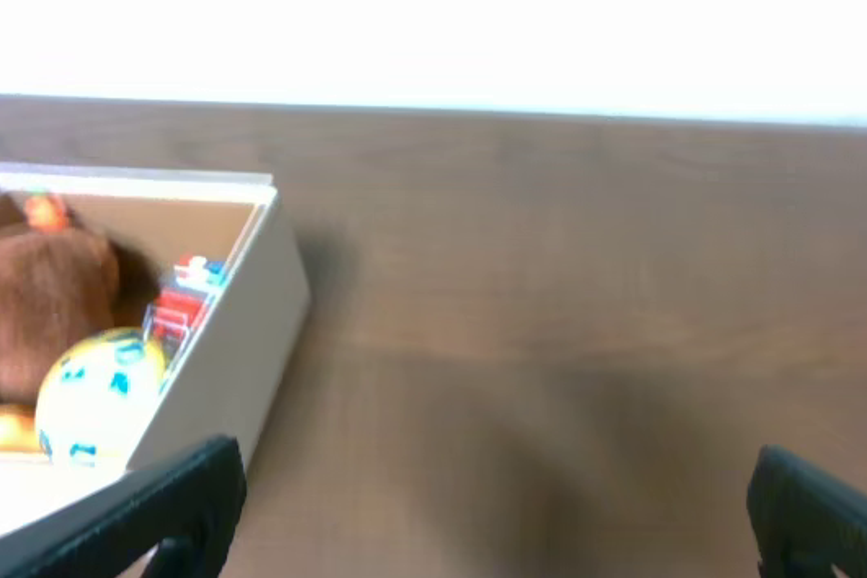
[request] If the image is read out row by row starting from the top, is the brown plush bear at pixel (44,275) reached after the yellow ball at pixel (103,382)?
[reply] no
[request] If a gradient fades the image to black at its top edge, which of the brown plush bear at pixel (44,275) or the yellow ball at pixel (103,382) would be dimmed more?
[reply] the brown plush bear
